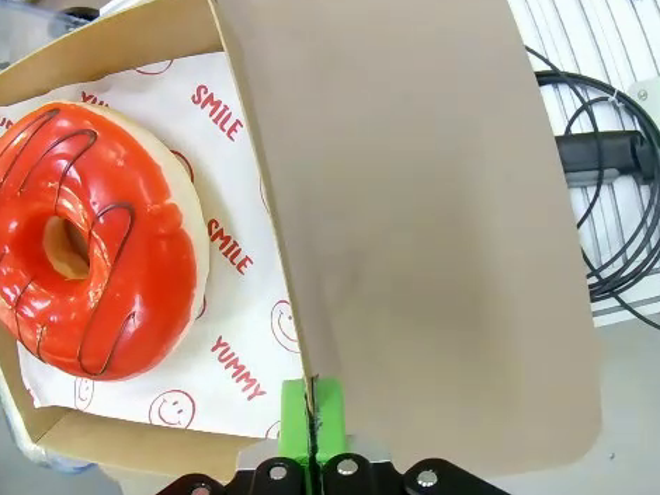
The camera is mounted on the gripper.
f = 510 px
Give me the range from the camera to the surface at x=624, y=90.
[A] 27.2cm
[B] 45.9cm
B
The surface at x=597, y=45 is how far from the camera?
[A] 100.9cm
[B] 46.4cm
B
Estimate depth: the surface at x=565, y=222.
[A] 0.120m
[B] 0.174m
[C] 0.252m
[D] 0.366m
D
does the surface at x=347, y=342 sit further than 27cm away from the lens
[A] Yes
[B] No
A
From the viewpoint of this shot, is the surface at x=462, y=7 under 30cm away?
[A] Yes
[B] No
B
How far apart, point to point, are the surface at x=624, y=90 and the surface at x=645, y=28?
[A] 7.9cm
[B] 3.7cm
A
